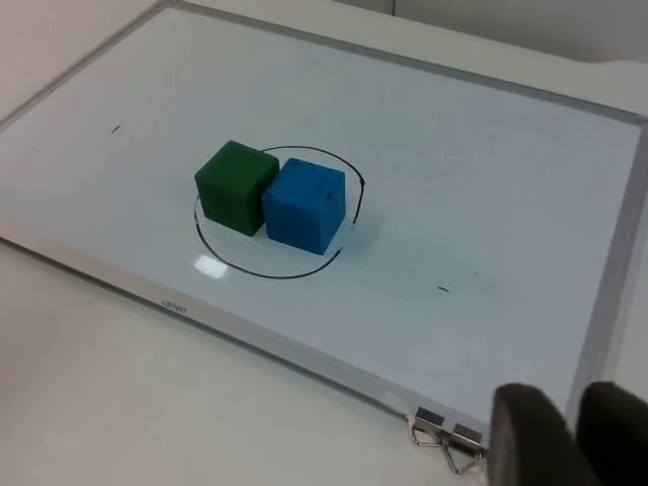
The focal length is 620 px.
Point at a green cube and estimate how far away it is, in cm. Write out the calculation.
Position in the image: (233, 181)
Edges: (220, 223), (248, 147)
Span in pixels = √((248 - 220)² + (223 - 147)²) = 81 px
True span ≈ 6.6 cm
Depth = focal length × true span / span in pixels = 620 × 6.6 / 81 = 50.5 cm
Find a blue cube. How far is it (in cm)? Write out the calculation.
Position in the image: (305, 199)
Edges: (291, 245), (316, 165)
Span in pixels = √((316 - 291)² + (245 - 165)²) = 84 px
True span ≈ 6.5 cm
Depth = focal length × true span / span in pixels = 620 × 6.5 / 84 = 48.0 cm
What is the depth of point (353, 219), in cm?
51.9
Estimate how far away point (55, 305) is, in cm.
47.4
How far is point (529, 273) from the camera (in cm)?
47.7
